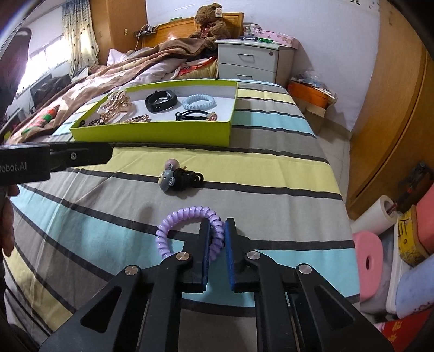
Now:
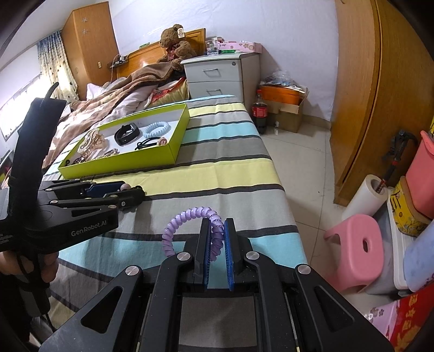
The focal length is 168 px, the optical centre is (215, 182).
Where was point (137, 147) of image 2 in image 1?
[176, 117]
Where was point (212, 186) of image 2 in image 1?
[279, 184]
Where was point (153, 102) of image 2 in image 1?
[180, 76]
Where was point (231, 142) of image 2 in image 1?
[290, 136]
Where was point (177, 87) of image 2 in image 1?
[206, 65]
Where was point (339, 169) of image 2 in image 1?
[355, 183]
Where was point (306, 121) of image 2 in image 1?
[327, 126]
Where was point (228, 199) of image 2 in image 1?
[296, 203]
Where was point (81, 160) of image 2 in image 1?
[100, 122]
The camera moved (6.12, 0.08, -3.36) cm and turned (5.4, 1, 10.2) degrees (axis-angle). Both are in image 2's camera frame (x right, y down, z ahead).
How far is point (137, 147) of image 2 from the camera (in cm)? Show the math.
Match in image 1: (176, 117)
Lens distortion: too large to triangulate
Estimated depth ≈ 25.8 cm
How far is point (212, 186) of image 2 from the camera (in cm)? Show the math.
Match in image 1: (279, 184)
Lens distortion: small
Without the rotation = (279, 184) rotated by (-5.4, -1, -10.2) degrees = (277, 189)
Disparity in x = 277 - 212 = 65 px
Pixels from centre = 277 - 215 = 62 px
Depth = (focal length · move right - pixels from centre · move ahead) / disparity = (168 · 6.12 - 62 · (-3.36)) / 65 = (1028.16 - (-208.32)) / 65 = 1236.48 / 65 = 19.0 cm
